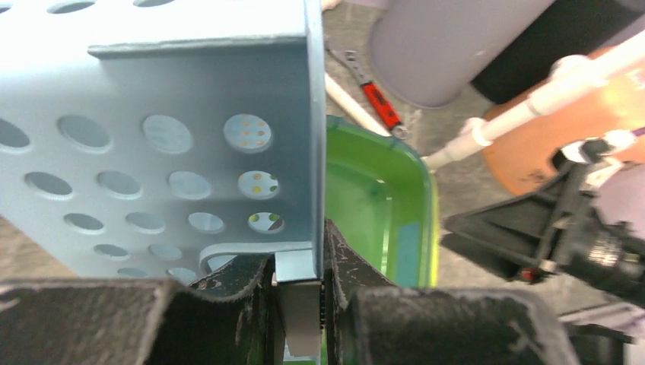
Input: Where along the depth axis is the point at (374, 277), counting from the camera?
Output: Roughly 3.2 inches.
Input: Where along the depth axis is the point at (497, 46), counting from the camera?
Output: Roughly 21.5 inches.
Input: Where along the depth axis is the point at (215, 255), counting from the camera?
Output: Roughly 5.2 inches.
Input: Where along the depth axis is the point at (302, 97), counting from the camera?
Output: Roughly 3.1 inches.
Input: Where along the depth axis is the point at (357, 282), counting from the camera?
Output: Roughly 3.1 inches.
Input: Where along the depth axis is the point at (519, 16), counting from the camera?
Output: Roughly 19.3 inches.
